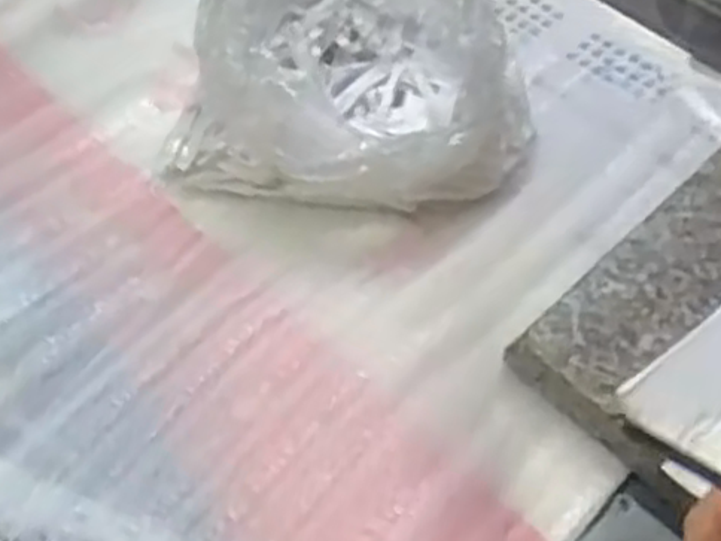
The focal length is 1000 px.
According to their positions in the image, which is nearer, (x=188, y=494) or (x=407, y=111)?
(x=188, y=494)

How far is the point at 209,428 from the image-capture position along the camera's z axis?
0.414 meters

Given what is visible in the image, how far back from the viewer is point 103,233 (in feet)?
1.577

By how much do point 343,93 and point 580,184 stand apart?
0.421 feet

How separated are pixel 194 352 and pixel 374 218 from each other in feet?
0.370

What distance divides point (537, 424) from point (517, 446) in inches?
0.62

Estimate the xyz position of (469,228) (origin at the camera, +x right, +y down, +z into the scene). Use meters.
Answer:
(0.052, -0.020, 0.476)

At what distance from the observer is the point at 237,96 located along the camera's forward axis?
45.6cm

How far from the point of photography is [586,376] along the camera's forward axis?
415 mm

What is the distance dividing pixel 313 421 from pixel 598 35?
30.2cm

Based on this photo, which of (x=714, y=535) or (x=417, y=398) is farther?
(x=417, y=398)

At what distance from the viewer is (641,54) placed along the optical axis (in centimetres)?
56.5

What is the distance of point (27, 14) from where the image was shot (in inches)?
23.07

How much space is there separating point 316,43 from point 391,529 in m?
0.241

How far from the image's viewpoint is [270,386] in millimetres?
421

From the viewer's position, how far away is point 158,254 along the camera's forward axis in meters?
0.481

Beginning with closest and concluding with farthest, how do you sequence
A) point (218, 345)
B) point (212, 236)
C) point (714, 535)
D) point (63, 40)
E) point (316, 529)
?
point (714, 535) → point (316, 529) → point (218, 345) → point (212, 236) → point (63, 40)

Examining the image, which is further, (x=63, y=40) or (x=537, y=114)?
(x=63, y=40)

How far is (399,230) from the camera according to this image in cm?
48.9

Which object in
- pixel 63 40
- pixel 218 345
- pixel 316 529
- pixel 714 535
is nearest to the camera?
pixel 714 535

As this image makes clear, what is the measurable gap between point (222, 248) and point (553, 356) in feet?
0.544

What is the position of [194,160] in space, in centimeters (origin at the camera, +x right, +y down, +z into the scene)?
(-8.3, -5.5, 49.1)

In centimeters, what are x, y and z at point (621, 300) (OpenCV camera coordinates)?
(11.3, 1.3, 43.9)
